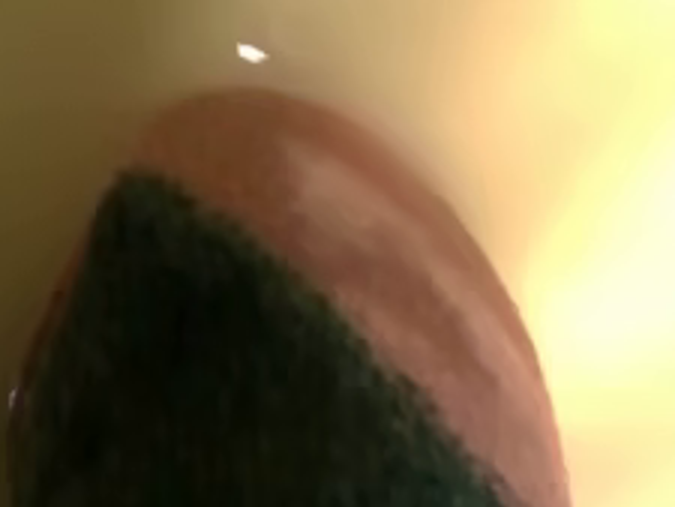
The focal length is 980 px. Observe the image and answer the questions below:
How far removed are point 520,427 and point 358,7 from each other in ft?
0.120

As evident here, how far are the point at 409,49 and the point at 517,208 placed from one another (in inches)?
0.63

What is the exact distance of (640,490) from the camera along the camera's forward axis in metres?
0.098

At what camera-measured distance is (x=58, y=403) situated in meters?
0.075

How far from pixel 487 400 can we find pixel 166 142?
33 millimetres

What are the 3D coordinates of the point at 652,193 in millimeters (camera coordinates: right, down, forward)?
(25, -5, 88)

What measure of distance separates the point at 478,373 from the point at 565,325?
1.1 centimetres

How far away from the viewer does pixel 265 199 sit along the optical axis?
0.076 m

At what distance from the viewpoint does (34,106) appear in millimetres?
77

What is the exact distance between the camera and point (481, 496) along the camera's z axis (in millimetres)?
80

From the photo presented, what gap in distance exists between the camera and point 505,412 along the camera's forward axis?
84mm

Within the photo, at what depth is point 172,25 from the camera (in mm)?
77

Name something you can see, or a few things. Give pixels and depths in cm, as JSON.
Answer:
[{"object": "sponge", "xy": [307, 499], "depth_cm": 7.4}]

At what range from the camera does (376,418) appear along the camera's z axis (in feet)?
0.248

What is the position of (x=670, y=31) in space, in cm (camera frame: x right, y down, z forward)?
(2.5, -1.8, 8.5)
